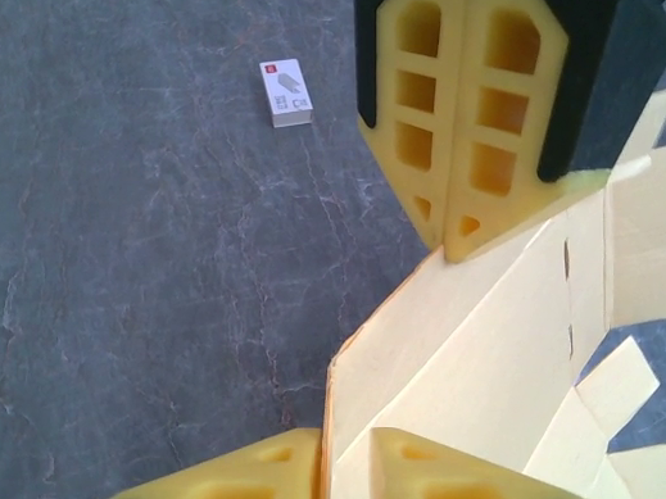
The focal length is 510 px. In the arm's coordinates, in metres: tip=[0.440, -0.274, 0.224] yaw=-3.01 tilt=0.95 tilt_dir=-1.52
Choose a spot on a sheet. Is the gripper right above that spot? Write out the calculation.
Sheet: pixel (499, 341)
Going straight down, the gripper lands at: (334, 467)
Offset right in the image: about 0.059 m
Offset up in the image: about 0.045 m
Image right, in the arm's axes = (cos(yaw), sin(yaw)) = (cos(-3.01), sin(-3.01)) = (-0.991, -0.131)
Image up, in the arm's axes = (-sin(yaw), cos(yaw)) = (0.131, -0.991)
Move = offset right * image right + offset up * image up = 0.059 * (-0.991, -0.131) + 0.045 * (0.131, -0.991) = (-0.053, -0.052) m
Goal = tip + move = (0.440, -0.274) + (-0.053, -0.052) = (0.387, -0.326) m
Distance to move = sqrt((-0.053)^2 + (-0.052)^2) = 0.074 m
Lined up (within 0.02 m)? 0.074 >= 0.02, so no
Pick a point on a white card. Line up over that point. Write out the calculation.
White card: pixel (284, 91)
Going straight down, the gripper lands at: (334, 467)
Offset right in the image: about -0.027 m
Offset up in the image: about 0.287 m
Image right, in the arm's axes = (cos(yaw), sin(yaw)) = (cos(-3.01), sin(-3.01)) = (-0.991, -0.131)
Image up, in the arm's axes = (-sin(yaw), cos(yaw)) = (0.131, -0.991)
Move = offset right * image right + offset up * image up = -0.027 * (-0.991, -0.131) + 0.287 * (0.131, -0.991) = (0.064, -0.281) m
Goal = tip + move = (0.440, -0.274) + (0.064, -0.281) = (0.504, -0.555) m
Distance to move = sqrt(0.064^2 + (-0.281)^2) = 0.288 m
Lined up before the move (within 0.02 m)? 0.288 >= 0.02, so no
